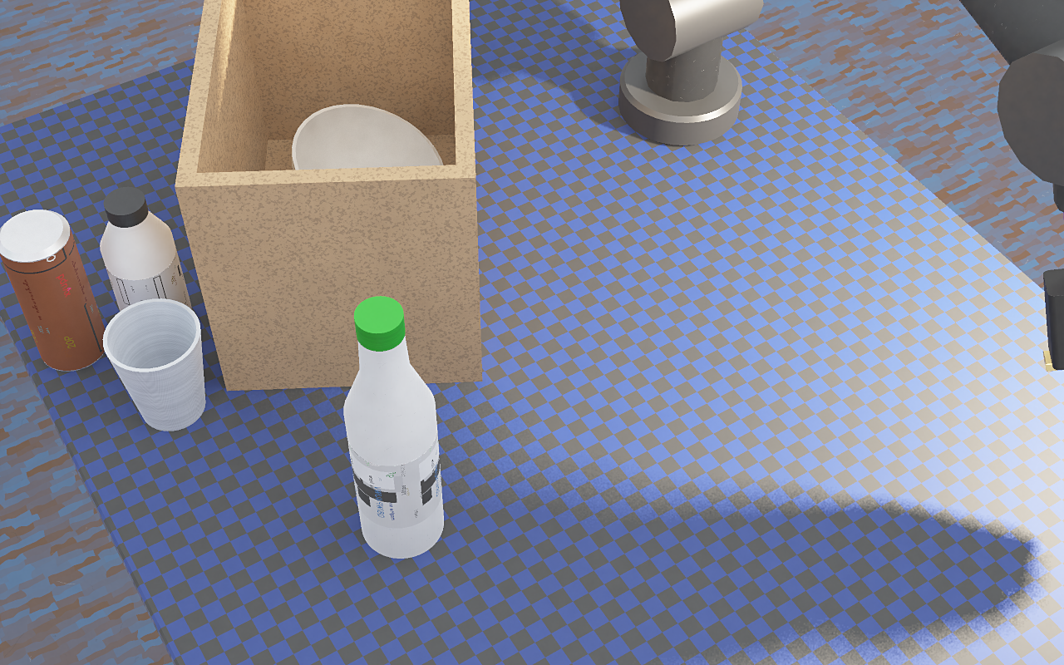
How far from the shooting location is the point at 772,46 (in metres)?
2.686

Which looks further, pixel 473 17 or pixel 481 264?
pixel 473 17

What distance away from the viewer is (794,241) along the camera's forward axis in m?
1.221

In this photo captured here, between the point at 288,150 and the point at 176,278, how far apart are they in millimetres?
231

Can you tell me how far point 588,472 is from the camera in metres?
1.065

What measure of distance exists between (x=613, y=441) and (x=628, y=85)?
0.379m

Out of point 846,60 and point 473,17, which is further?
point 846,60

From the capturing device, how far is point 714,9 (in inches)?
47.33

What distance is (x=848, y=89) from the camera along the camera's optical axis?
2.608 metres

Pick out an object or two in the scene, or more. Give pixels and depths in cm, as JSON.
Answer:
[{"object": "can", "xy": [52, 289], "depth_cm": 104.9}, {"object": "cup", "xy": [156, 346], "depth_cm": 108.6}]

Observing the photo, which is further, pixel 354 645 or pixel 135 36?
pixel 135 36

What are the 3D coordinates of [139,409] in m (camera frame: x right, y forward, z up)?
(-0.297, 1.075, -0.058)

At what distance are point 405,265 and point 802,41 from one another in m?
1.859

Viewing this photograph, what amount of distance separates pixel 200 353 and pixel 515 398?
0.242 metres

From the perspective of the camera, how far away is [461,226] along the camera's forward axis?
38.86 inches

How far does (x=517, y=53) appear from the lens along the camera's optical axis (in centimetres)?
138.3

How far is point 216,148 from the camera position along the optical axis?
1032 mm

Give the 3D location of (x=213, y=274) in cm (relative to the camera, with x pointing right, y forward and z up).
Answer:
(-22.7, 101.1, 4.1)
